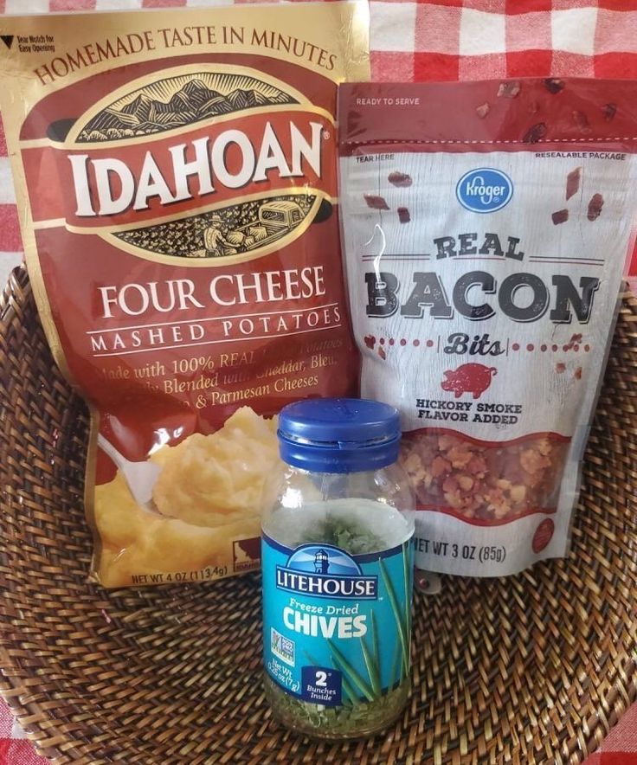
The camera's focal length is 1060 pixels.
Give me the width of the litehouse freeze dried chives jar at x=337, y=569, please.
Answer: about 4.7cm
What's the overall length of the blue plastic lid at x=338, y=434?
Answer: about 3.8cm
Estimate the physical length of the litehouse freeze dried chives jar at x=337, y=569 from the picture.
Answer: about 10.8cm
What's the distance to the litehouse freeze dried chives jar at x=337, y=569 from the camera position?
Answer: about 33.1cm
